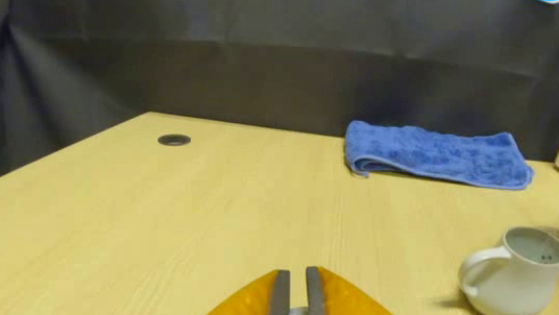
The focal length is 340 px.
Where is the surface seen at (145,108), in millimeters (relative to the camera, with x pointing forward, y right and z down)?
(695, -303, -118)

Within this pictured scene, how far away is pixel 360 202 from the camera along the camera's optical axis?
414 mm

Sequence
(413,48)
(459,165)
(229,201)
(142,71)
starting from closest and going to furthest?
(229,201) → (459,165) → (413,48) → (142,71)

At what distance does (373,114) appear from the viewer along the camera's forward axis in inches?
24.88

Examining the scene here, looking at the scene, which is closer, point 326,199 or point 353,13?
point 326,199

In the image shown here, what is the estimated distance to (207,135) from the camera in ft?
2.012

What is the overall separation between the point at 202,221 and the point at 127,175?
152 mm

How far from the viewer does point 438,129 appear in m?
0.617

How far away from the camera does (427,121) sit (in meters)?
0.615

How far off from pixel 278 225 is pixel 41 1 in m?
0.743

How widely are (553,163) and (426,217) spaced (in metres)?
0.499

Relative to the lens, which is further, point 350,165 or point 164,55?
point 164,55

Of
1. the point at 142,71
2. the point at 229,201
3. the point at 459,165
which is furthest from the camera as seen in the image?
the point at 142,71

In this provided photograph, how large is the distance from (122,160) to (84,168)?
0.063m

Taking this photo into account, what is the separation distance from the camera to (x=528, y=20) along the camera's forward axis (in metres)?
0.475

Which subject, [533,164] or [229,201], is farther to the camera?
[533,164]

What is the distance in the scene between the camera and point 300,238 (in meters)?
0.328

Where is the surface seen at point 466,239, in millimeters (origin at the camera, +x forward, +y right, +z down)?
(331, 215, 114)

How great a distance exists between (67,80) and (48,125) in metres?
0.138

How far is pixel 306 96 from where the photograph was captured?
25.07 inches

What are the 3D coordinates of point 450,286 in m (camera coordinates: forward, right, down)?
(0.257, 0.155, 0.140)

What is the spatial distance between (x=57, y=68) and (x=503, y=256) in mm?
842

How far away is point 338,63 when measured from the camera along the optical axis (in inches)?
23.40
